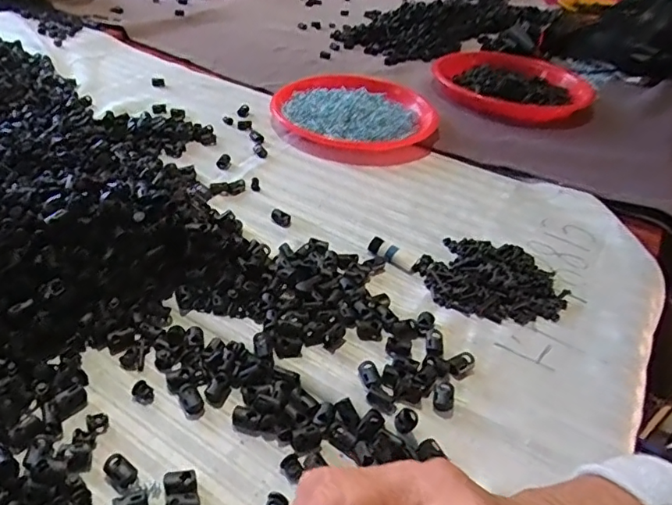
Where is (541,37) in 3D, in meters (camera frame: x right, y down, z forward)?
(0.312, -0.328, 0.827)

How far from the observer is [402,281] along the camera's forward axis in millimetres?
483

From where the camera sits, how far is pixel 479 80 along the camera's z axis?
77.6 centimetres

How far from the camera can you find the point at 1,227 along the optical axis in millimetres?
387

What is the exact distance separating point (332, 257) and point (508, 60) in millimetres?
497

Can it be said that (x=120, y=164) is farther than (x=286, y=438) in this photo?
Yes

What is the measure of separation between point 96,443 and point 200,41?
2.590ft

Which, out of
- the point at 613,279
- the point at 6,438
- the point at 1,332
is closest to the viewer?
the point at 6,438

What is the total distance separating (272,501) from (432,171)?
43.4 cm

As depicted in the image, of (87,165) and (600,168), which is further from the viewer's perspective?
(600,168)

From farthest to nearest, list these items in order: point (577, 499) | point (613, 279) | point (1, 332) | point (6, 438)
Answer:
point (613, 279)
point (1, 332)
point (6, 438)
point (577, 499)

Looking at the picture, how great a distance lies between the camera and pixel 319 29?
100.7cm

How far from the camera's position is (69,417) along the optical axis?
33.9 centimetres

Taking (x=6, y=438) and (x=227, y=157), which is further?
(x=227, y=157)

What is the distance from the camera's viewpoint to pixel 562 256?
1.703 ft

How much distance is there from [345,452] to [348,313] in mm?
117

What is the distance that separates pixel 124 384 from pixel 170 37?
0.750 meters

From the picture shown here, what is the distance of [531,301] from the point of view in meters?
0.465

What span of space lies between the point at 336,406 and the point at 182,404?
4.23 inches

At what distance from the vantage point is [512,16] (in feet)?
2.961

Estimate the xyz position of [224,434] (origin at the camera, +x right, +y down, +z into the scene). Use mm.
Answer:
(-76, 123, 348)

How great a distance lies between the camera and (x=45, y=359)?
0.360 metres

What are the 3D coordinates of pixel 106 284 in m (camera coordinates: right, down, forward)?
(-0.187, 0.026, 0.410)
